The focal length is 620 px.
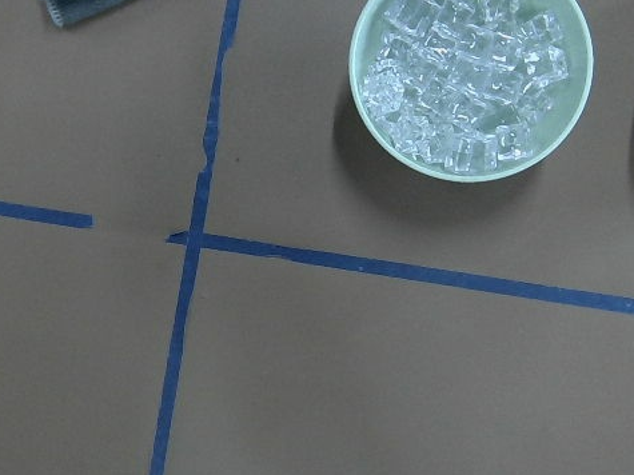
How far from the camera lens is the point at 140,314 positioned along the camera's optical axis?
41.8cm

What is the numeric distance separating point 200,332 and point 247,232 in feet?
0.243

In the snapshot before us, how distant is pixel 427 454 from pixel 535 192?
18.3cm

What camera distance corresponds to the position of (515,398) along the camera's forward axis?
0.402m

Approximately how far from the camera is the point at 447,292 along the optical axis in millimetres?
405

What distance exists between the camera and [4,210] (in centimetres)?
42.3

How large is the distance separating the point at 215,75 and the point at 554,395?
30.5cm

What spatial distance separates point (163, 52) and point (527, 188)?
10.24 inches

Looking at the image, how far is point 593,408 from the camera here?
1.311 feet

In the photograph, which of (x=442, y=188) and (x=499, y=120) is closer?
(x=499, y=120)

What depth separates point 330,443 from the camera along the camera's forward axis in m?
0.410

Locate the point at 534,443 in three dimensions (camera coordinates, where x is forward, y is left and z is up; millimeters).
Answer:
(402, -138, -131)

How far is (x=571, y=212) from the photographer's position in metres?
0.400

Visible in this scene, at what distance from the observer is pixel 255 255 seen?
16.26 inches

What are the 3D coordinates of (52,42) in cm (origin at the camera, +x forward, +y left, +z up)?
(42.1, 18.4, 13.6)

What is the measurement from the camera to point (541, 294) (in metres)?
0.401

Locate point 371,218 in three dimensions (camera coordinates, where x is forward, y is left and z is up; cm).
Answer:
(40.8, -3.6, 1.3)

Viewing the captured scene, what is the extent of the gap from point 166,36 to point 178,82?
0.108ft

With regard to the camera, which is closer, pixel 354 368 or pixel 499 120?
pixel 499 120

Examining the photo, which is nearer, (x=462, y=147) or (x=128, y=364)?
(x=462, y=147)

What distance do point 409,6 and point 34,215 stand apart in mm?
285
